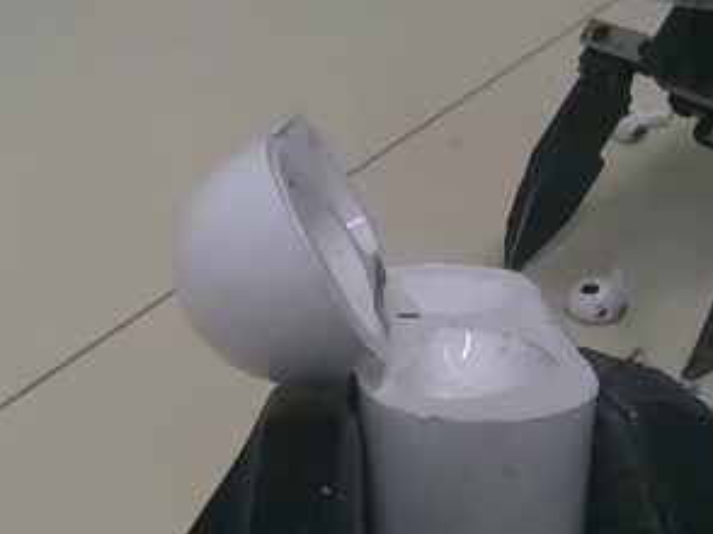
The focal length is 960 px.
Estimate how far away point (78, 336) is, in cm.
30.3
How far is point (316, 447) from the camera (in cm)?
7.5
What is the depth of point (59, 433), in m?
0.269
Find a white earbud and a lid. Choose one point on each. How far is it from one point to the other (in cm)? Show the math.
White earbud: at (597, 297), depth ≈ 28.4 cm
Lid: at (280, 277), depth ≈ 8.0 cm
Difference across the image ≈ 7.1 cm
Depth difference = 28.4 − 8.0 = 20.4 cm
Total distance = √(difference across the image² + depth difference²) = √(7.1² + 20.4²) = 21.6 cm
